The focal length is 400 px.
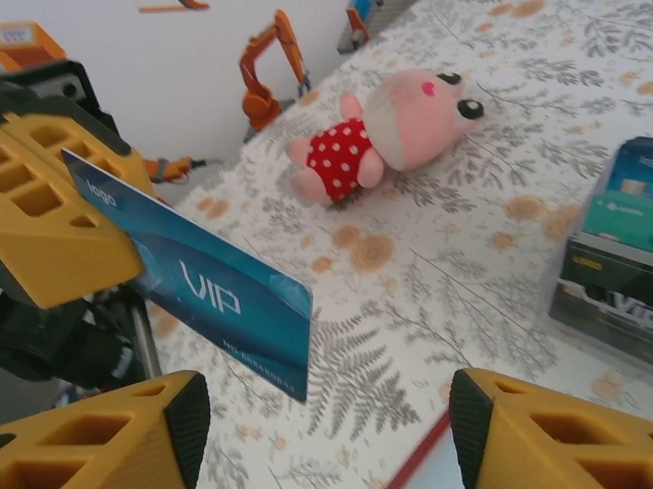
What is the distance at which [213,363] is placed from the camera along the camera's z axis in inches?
16.12

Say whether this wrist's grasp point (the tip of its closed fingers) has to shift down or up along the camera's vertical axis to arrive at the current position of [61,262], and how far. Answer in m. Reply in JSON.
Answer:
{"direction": "up", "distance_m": 0.029}

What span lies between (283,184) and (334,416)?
0.321 meters

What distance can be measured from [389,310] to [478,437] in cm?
27.2

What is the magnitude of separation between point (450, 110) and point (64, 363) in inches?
18.10

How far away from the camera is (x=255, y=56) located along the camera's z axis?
68.6 cm

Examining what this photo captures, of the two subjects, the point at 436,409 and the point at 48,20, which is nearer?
the point at 436,409

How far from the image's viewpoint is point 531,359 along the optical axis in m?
0.274

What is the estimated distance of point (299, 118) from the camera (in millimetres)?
635

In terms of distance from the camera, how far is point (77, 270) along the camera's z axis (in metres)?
0.119

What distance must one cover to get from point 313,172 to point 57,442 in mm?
382

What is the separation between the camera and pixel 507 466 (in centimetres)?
6.7

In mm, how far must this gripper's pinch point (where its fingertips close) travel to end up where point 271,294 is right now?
26

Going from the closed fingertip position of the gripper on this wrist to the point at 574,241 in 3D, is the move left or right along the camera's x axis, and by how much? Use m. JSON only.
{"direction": "right", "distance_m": 0.153}

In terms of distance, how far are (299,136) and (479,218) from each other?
33.0 cm

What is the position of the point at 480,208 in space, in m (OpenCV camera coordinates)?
(0.140, -0.033, 0.369)

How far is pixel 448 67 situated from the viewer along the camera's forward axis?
0.527 m

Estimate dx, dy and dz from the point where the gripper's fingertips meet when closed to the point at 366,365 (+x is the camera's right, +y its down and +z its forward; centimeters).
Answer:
(3.1, 6.5, 23.5)

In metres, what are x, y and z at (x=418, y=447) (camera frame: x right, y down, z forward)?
(0.062, 0.139, 0.271)

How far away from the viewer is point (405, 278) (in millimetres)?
362

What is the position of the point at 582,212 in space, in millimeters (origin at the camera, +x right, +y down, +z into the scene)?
(168, -21, 263)

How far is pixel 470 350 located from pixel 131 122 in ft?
1.988

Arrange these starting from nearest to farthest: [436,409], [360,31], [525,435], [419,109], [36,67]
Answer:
[525,435] < [36,67] < [436,409] < [419,109] < [360,31]

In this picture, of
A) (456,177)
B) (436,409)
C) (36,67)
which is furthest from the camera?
(456,177)

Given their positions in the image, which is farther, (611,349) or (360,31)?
(360,31)

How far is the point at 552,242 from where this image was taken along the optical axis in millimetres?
315

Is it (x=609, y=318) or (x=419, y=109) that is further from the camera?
(x=419, y=109)
